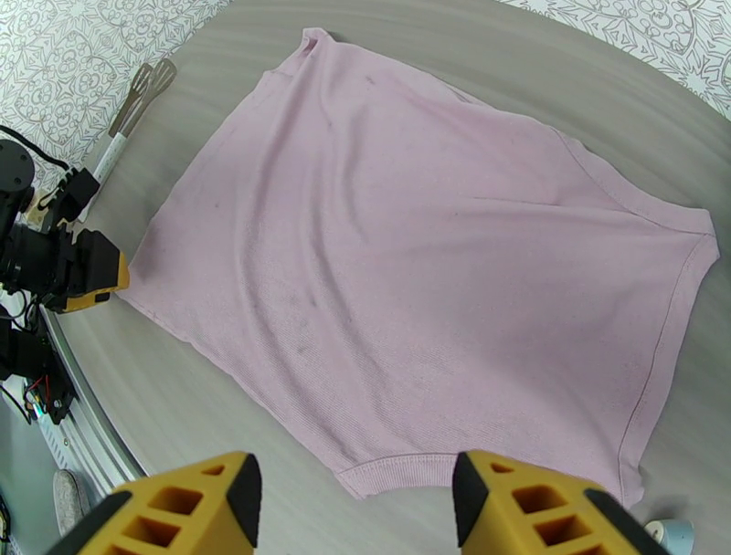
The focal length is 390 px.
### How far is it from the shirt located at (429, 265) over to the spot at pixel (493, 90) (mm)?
roughly 200 millimetres

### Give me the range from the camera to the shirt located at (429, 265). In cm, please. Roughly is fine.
roughly 29 centimetres

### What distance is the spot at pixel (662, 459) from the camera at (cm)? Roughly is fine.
roughly 20 centimetres

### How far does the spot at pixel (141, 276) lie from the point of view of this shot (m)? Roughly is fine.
roughly 0.37 metres

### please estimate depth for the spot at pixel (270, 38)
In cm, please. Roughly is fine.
roughly 45 centimetres

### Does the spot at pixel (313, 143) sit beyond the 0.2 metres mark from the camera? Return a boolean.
true

